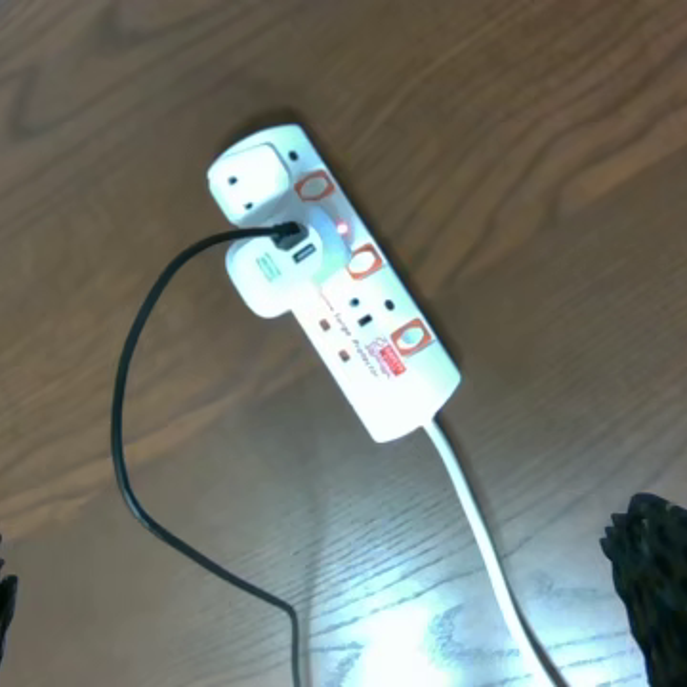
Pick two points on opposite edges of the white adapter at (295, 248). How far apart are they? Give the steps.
Real size ≈ 20.4 cm
Edge pixels: (231, 149), (413, 431)
Size in pixels = √((413 - 231)² + (431 - 149)²) = 336 px
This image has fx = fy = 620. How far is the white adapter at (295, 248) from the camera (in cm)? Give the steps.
Distance from the camera = focal length × real size / size in pixels = 620 × 20.4 / 336 = 37.6 cm
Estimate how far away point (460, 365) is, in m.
0.389
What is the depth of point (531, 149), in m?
0.371
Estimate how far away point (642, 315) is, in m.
0.363
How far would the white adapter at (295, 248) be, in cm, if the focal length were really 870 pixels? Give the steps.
Distance from the camera = focal length × real size / size in pixels = 870 × 20.4 / 336 = 52.8 cm
